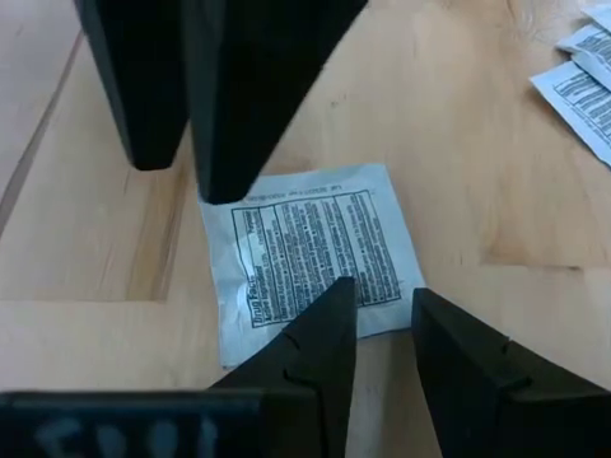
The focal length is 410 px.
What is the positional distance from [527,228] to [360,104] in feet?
0.231

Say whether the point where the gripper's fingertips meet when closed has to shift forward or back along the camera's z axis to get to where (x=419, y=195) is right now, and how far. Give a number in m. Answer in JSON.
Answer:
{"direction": "forward", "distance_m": 0.020}

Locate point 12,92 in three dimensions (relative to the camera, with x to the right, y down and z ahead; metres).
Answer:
(-0.091, -0.042, 0.136)

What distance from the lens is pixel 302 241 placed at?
0.117 metres

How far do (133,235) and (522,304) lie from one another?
110mm

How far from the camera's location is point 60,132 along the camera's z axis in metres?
0.130

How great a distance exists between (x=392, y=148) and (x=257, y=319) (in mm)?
72

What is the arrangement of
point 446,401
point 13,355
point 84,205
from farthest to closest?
point 84,205, point 13,355, point 446,401

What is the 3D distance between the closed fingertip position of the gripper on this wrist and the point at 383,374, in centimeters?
1.8

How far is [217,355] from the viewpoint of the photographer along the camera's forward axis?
101 millimetres

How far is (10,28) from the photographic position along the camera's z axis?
0.150 meters

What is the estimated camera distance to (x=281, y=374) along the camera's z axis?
63 millimetres

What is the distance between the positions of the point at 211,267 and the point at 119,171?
4.2cm

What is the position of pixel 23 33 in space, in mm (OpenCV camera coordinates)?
(-96, -67, 149)

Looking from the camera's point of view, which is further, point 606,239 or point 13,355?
point 606,239

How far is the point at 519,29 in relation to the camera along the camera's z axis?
0.178 meters

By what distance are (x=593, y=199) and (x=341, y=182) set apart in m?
0.088

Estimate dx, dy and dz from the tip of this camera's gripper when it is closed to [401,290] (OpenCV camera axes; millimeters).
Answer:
(6, -3, 3)

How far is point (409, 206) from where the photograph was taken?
126mm

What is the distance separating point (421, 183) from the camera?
13.0 centimetres

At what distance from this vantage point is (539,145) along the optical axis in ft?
0.469

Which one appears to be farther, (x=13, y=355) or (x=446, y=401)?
(x=13, y=355)

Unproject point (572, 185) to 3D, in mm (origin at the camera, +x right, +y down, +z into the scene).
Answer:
(93, -15, 135)

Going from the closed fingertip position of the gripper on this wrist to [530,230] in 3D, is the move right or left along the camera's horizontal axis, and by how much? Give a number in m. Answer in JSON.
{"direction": "right", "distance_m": 0.051}

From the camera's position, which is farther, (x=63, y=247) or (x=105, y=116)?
(x=105, y=116)

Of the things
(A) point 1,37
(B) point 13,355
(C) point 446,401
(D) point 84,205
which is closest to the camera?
(C) point 446,401

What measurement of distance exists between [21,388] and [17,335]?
0.012 meters
